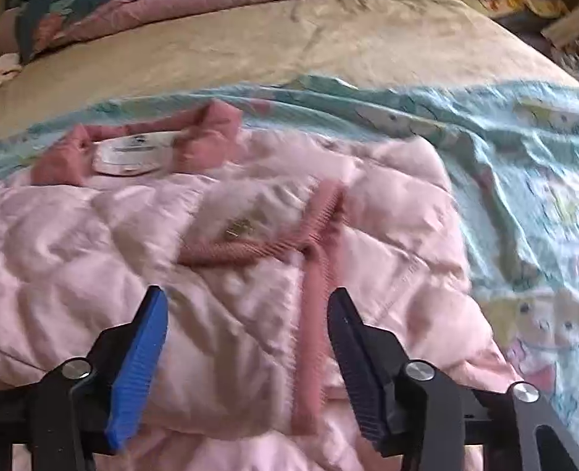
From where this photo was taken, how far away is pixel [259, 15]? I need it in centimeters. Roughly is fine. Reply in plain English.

I'd estimate 84cm.

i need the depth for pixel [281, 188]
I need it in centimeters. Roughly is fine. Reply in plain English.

Pixel [281, 188] sits about 22cm away.

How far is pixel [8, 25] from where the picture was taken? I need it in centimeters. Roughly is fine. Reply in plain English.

Looks like 99cm.

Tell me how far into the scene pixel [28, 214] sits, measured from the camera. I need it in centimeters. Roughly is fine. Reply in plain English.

Somewhere near 23cm.

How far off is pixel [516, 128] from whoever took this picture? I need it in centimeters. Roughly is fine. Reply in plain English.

The camera is 35cm from pixel [516, 128].

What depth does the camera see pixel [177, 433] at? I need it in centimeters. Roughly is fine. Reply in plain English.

Its depth is about 17cm.

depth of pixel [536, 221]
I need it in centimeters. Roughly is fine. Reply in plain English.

Approximately 28cm.

